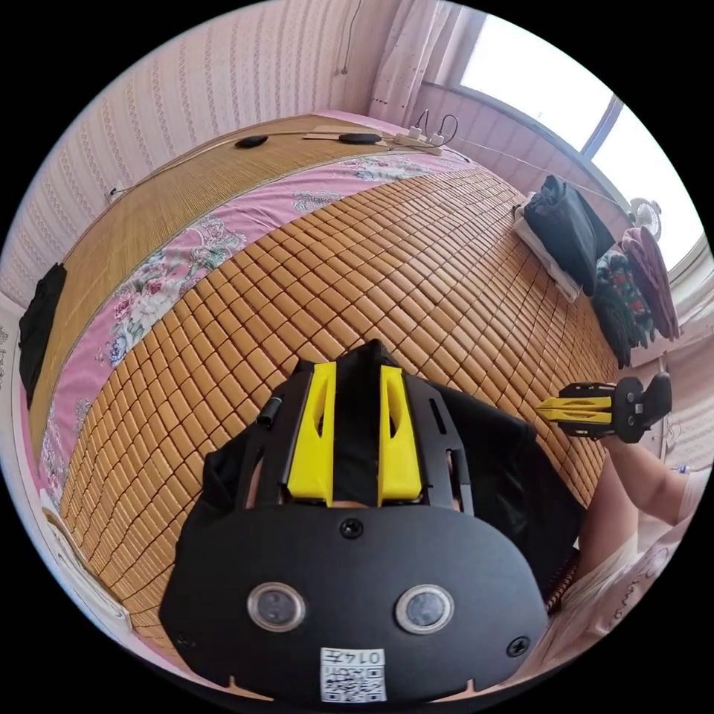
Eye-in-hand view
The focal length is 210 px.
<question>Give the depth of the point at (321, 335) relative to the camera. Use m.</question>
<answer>0.255</answer>
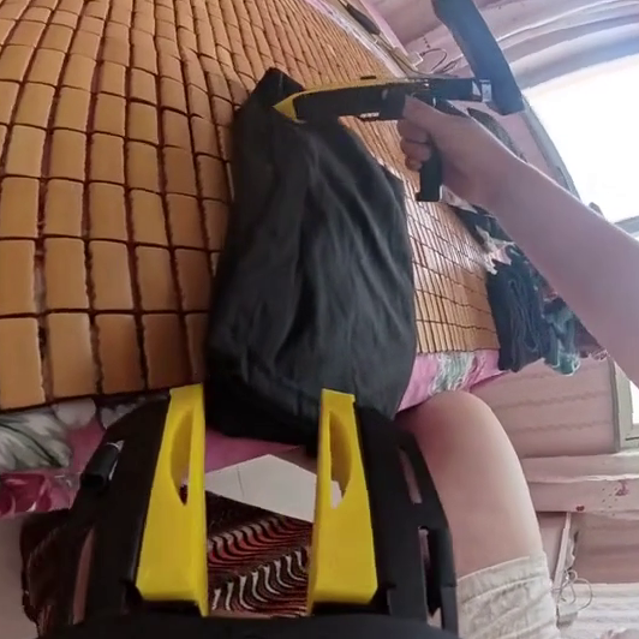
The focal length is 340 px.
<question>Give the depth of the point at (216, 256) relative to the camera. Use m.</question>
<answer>0.213</answer>
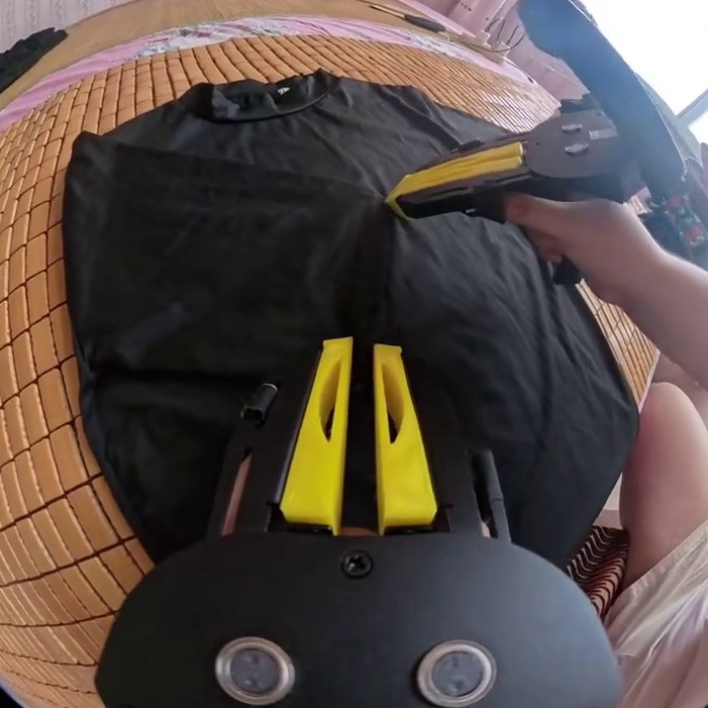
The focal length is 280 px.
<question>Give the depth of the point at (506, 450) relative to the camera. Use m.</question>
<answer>0.195</answer>
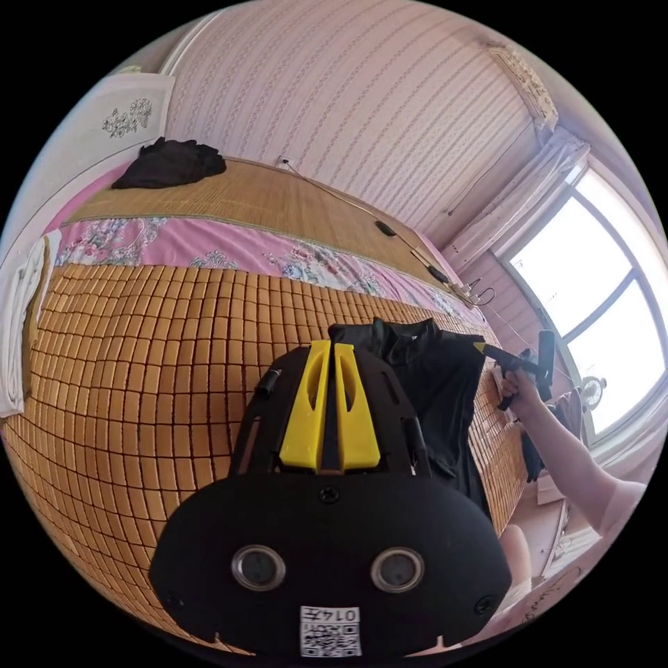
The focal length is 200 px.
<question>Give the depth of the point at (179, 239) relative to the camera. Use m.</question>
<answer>0.336</answer>
